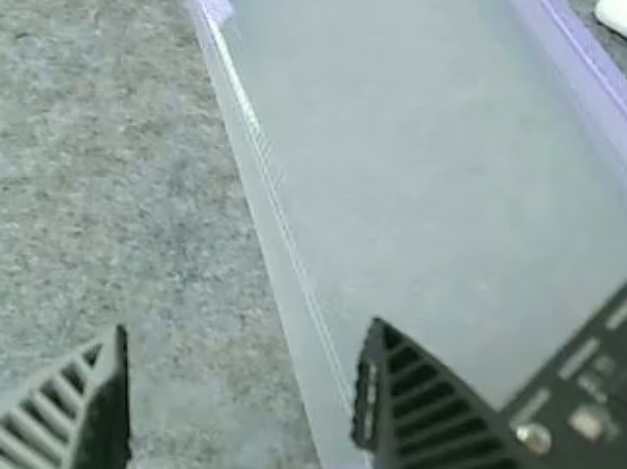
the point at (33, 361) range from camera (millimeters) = 240
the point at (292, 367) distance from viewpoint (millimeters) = 248
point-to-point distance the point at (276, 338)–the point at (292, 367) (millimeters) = 10
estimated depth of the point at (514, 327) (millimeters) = 261
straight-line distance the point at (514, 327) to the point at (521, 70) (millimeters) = 95
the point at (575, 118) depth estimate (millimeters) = 300
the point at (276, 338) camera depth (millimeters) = 251
